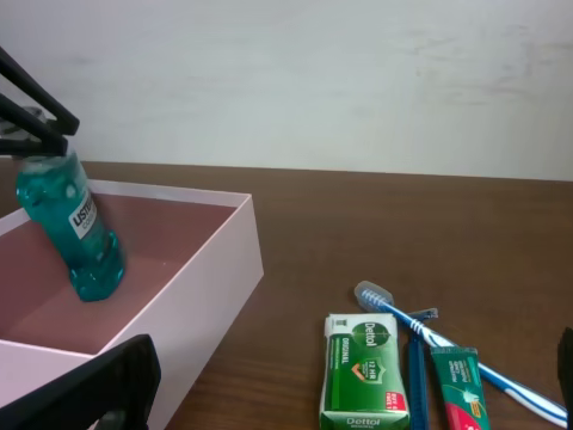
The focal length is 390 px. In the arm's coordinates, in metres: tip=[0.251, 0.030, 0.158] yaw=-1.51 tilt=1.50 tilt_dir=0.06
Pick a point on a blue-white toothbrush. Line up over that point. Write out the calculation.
Blue-white toothbrush: pixel (375, 299)
Spot straight below the gripper: below the picture
Offset right in the picture ≈ 0.024 m
Offset up in the picture ≈ 0.190 m
Picture right, in the arm's axes = (cos(yaw), sin(yaw)) = (cos(-1.51), sin(-1.51)) = (0.061, -0.998)
Picture up, in the arm's axes = (-sin(yaw), cos(yaw)) = (0.998, 0.061)
Move = offset right * picture right + offset up * picture up = 0.024 * (0.061, -0.998) + 0.190 * (0.998, 0.061) = (0.191, -0.012) m
Goal = tip + move = (0.251, 0.030) + (0.191, -0.012) = (0.442, 0.018) m
Length of the move = sqrt(0.191^2 + (-0.012)^2) = 0.191 m
Lined up to begin with (within 0.02 m)? 0.191 >= 0.02, so no
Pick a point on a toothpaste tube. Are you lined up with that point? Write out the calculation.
Toothpaste tube: pixel (455, 358)
Spot straight below the gripper: below the picture
Offset right in the picture ≈ 0.078 m
Offset up in the picture ≈ 0.129 m
Picture right, in the arm's axes = (cos(yaw), sin(yaw)) = (cos(-1.51), sin(-1.51)) = (0.061, -0.998)
Picture up, in the arm's axes = (-sin(yaw), cos(yaw)) = (0.998, 0.061)
Move = offset right * picture right + offset up * picture up = 0.078 * (0.061, -0.998) + 0.129 * (0.998, 0.061) = (0.134, -0.070) m
Goal = tip + move = (0.251, 0.030) + (0.134, -0.070) = (0.385, -0.040) m
Length of the move = sqrt(0.134^2 + (-0.070)^2) = 0.151 m
Lined up (within 0.02 m)? 0.151 >= 0.02, so no
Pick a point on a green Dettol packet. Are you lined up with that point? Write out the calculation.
Green Dettol packet: pixel (364, 404)
Spot straight below the gripper: below the picture
Offset right in the picture ≈ 0.010 m
Offset up in the picture ≈ 0.085 m
Picture right, in the arm's axes = (cos(yaw), sin(yaw)) = (cos(-1.51), sin(-1.51)) = (0.061, -0.998)
Picture up, in the arm's axes = (-sin(yaw), cos(yaw)) = (0.998, 0.061)
Move = offset right * picture right + offset up * picture up = 0.010 * (0.061, -0.998) + 0.085 * (0.998, 0.061) = (0.085, -0.005) m
Goal = tip + move = (0.251, 0.030) + (0.085, -0.005) = (0.336, 0.025) m
Length of the move = sqrt(0.085^2 + (-0.005)^2) = 0.085 m
Lined up (within 0.02 m)? 0.085 >= 0.02, so no
